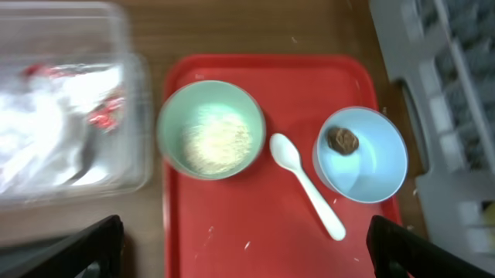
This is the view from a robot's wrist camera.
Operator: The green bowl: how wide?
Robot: 125 mm
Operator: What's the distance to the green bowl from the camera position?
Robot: 316 mm
